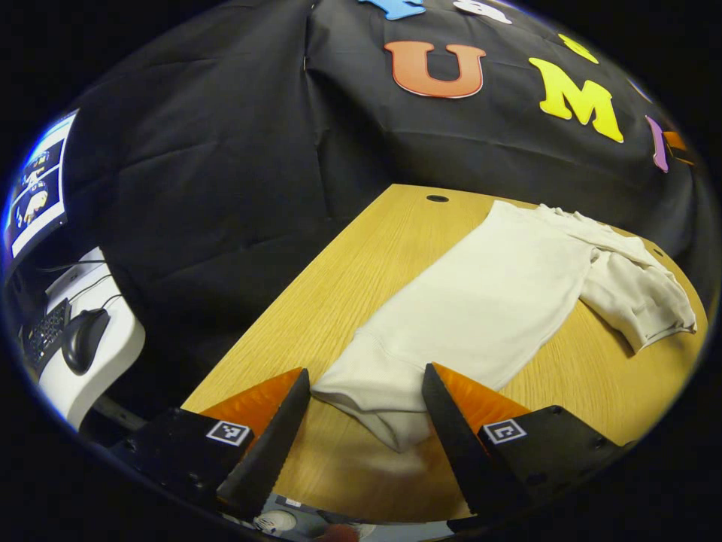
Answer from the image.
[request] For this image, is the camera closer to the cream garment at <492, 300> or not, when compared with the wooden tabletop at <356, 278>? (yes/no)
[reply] yes
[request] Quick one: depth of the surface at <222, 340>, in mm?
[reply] about 649 millimeters
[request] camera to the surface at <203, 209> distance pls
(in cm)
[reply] about 48.7 centimeters
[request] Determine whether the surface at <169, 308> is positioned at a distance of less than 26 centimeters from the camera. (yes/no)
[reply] no
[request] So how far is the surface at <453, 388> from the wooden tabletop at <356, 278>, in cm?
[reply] about 15.7 centimeters
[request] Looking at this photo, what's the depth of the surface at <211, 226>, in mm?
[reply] about 521 millimeters
